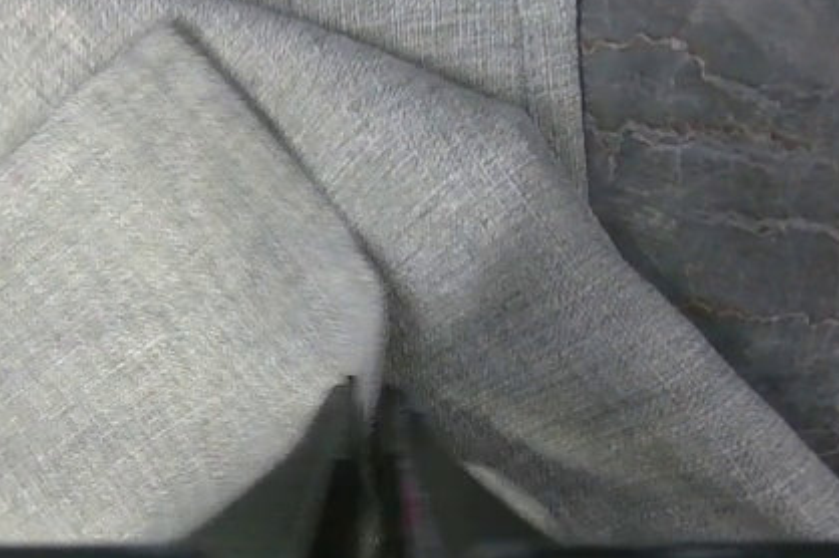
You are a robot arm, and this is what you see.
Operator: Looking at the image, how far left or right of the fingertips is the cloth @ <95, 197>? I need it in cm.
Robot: left 5.5 cm
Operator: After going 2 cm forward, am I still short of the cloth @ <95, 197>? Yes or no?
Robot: yes
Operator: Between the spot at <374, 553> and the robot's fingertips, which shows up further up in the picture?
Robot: the robot's fingertips
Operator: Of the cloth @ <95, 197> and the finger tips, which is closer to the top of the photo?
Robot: the cloth @ <95, 197>
